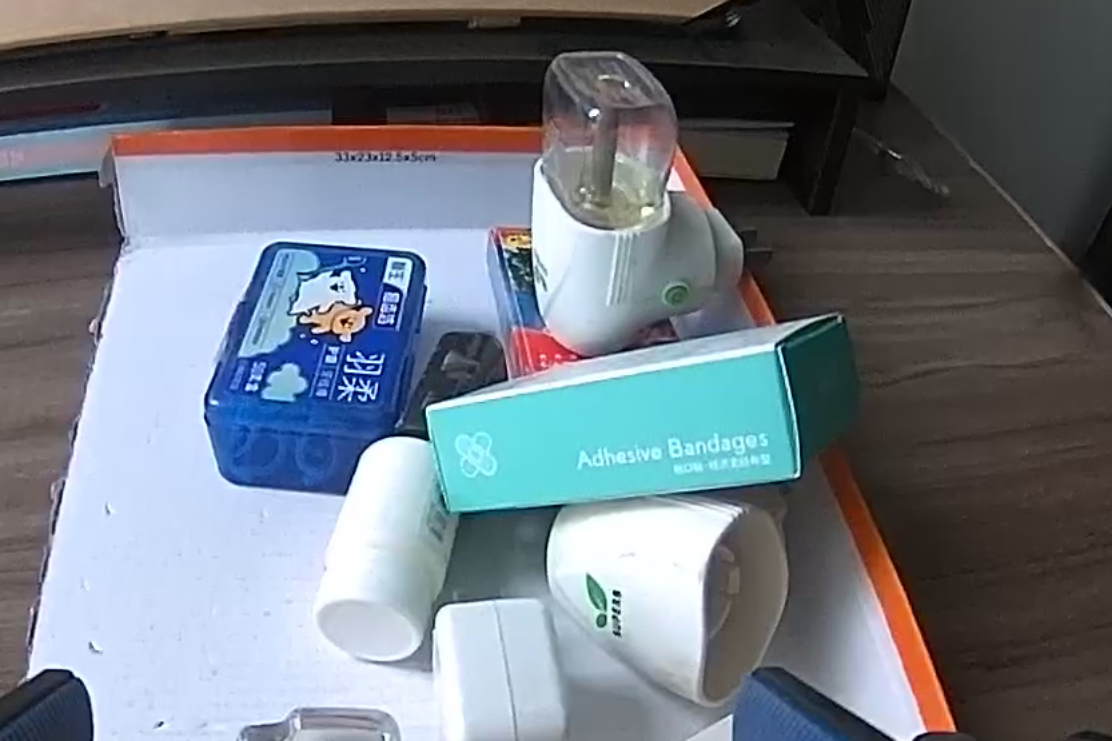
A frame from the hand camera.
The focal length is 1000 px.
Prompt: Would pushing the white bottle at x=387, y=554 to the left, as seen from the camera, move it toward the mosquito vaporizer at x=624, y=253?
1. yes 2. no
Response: 2

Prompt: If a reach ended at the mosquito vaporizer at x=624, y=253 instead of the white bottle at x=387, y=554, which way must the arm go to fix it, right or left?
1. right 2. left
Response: 2

